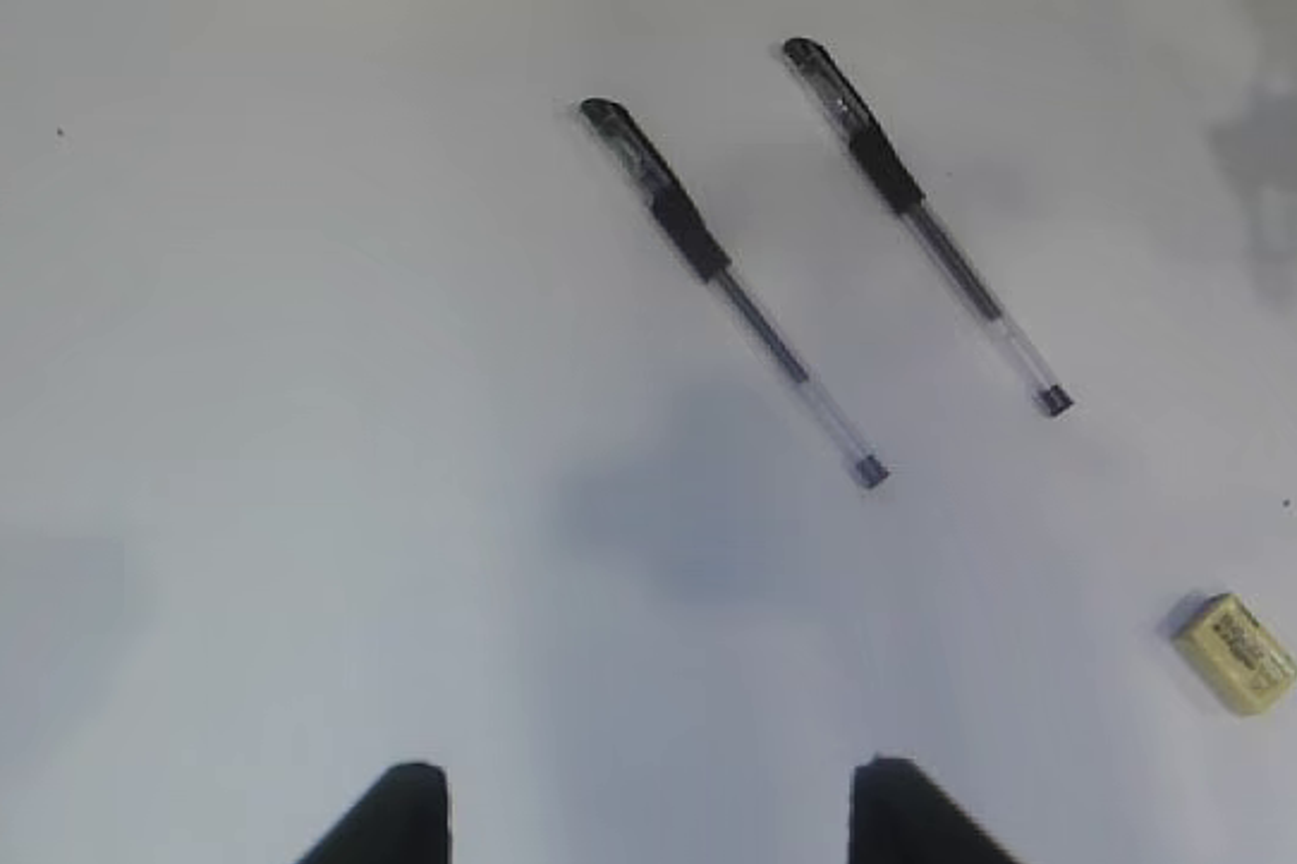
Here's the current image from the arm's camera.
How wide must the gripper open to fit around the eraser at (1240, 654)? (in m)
0.023 meters

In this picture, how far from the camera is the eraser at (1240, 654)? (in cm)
36.6 centimeters

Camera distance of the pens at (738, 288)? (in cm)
37.1 centimeters

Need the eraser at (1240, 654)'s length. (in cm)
3.5 centimeters

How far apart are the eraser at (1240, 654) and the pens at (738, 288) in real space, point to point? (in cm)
19.2 centimeters

